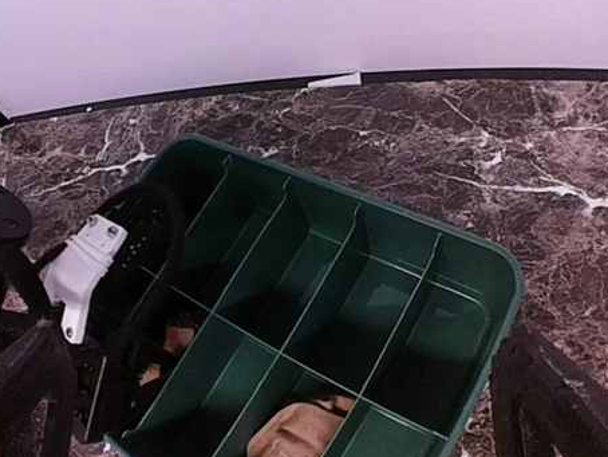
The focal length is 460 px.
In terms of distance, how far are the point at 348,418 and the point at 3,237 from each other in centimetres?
21.5

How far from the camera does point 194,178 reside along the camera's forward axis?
40.7cm

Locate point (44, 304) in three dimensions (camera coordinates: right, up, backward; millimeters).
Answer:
(-127, -40, -200)

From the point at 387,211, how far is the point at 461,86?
0.215 m

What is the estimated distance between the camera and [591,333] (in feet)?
0.985

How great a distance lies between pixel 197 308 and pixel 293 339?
8.9cm

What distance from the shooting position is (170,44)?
493 mm

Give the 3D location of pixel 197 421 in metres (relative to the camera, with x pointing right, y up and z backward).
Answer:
(-0.084, -0.157, -0.343)

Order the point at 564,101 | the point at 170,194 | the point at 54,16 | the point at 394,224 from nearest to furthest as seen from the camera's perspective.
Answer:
1. the point at 170,194
2. the point at 394,224
3. the point at 564,101
4. the point at 54,16

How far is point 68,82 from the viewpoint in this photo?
573 mm

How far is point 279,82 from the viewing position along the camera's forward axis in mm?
501

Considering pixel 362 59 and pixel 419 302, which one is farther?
pixel 362 59

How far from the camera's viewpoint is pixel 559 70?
415 millimetres

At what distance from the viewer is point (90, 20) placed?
0.468 meters

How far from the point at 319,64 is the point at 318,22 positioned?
0.204 ft

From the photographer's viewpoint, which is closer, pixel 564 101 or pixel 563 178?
pixel 563 178

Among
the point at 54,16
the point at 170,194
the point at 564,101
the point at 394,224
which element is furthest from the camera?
the point at 54,16

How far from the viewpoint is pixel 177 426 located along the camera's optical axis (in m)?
0.328

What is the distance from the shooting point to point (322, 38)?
0.460 metres

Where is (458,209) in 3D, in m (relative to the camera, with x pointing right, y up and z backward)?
(0.132, 0.015, -0.377)

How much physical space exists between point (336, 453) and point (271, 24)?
1.335ft

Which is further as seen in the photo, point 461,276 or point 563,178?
point 563,178

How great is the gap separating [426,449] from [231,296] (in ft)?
0.593
